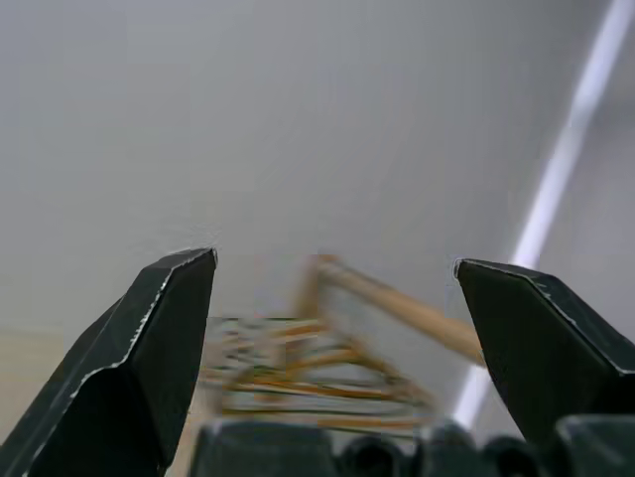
Point column 100, row 338 lies at roughly 6.2 cm from the camera.
As the crow flies, point column 194, row 317 to point column 512, row 337 is 6.7 cm.
The distance from point column 138, row 388 to point column 525, row 274 is 7.4 cm.
The depth of point column 545, row 300 is 7.1 cm.
A straight line from point column 160, row 457 to point column 545, row 300 would be 7.4 cm long.
The range from the camera to point column 525, row 274 is 7.9 cm.
Point column 194, row 317 is at a depth of 8.4 cm.
